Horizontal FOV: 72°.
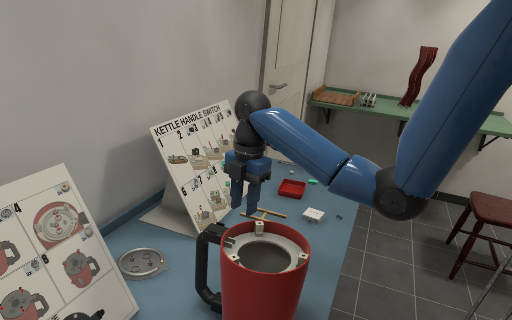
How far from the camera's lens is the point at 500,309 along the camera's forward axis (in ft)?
6.235

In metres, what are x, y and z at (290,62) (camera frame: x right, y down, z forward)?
(0.196, -0.555, 2.020)

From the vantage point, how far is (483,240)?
100.12 inches

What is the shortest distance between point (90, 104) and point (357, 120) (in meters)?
2.720

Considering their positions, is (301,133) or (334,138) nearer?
(301,133)

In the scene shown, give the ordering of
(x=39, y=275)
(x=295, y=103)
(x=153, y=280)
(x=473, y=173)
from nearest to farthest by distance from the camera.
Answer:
1. (x=39, y=275)
2. (x=153, y=280)
3. (x=295, y=103)
4. (x=473, y=173)

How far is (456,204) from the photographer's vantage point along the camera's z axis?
120.32 inches

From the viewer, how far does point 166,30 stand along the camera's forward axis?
0.942 m

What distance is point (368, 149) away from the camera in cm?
320.1

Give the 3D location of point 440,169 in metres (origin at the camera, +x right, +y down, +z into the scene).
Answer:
(0.279, 0.014, 0.538)

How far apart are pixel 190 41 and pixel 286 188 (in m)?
0.558

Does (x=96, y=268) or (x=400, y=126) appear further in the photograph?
(x=400, y=126)

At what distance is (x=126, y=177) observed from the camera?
0.917 meters

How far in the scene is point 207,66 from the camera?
1185 millimetres

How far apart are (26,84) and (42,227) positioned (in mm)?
252

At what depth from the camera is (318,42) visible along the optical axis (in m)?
2.661

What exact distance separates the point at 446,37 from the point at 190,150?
8.439 feet

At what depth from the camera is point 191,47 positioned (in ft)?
3.513

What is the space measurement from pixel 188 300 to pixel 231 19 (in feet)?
3.185

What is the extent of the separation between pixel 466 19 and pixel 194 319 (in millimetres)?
2917

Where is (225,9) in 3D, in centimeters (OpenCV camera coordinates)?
(-10.5, -51.6, 121.7)

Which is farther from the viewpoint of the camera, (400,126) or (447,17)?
(400,126)

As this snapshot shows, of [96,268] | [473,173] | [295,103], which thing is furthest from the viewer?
[473,173]
